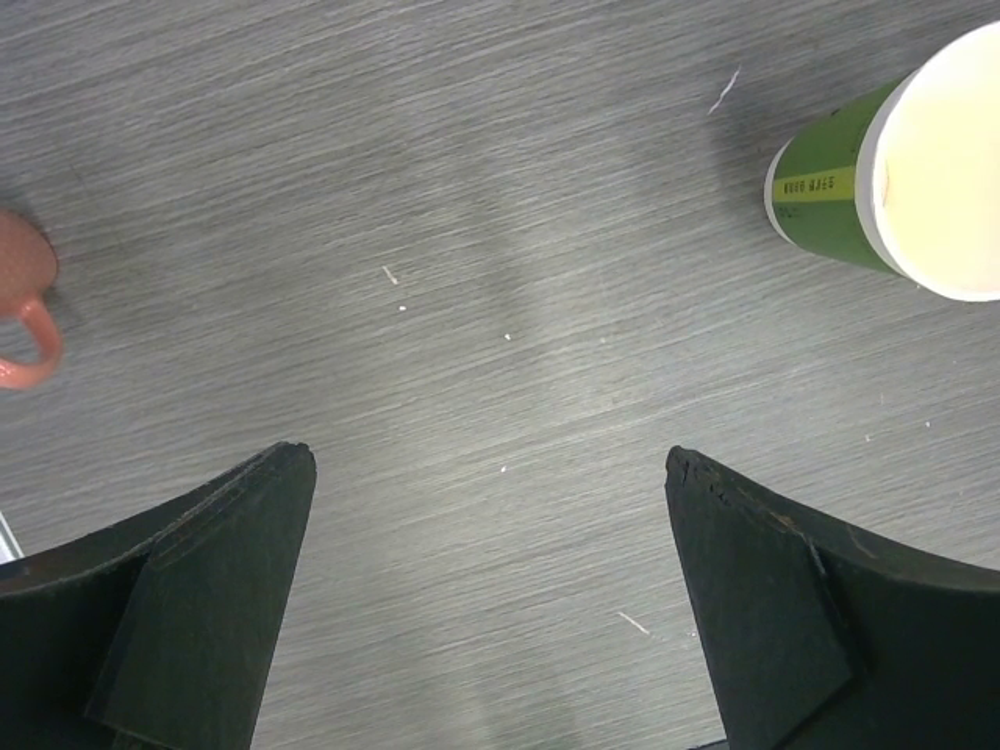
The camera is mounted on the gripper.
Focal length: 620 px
(1) Work out how far the gripper fingertips are from the cup at 25,250. Answer in centimeters.
Solution: 25.5cm
